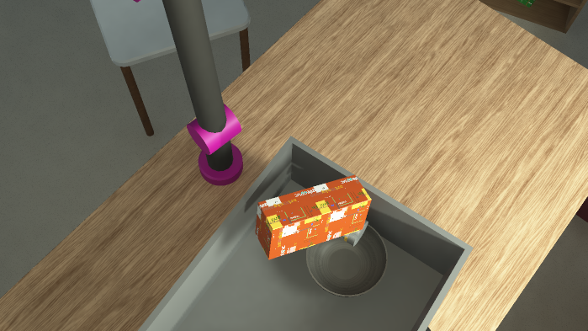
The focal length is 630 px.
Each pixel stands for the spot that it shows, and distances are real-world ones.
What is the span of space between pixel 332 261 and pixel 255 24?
1.47 m

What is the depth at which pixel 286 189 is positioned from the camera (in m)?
1.36

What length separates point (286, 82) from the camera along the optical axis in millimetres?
1483

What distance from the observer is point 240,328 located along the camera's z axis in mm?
1231

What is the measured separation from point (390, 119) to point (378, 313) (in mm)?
448

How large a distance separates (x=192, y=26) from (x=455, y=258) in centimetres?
64.0

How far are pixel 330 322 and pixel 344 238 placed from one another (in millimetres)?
170

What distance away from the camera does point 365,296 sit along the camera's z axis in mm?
1261

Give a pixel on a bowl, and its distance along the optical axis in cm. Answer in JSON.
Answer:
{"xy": [348, 264], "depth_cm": 128.6}

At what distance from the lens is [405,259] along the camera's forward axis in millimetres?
1297

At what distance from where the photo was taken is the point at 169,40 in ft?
6.31

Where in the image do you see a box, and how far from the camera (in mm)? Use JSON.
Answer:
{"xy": [311, 216], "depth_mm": 1093}

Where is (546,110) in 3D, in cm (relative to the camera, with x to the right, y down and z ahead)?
(58.9, -12.8, 146.4)

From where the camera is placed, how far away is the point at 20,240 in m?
2.12

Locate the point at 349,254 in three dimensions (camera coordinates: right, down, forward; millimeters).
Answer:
(114, 183, 1295)

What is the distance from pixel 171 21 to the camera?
0.94 m
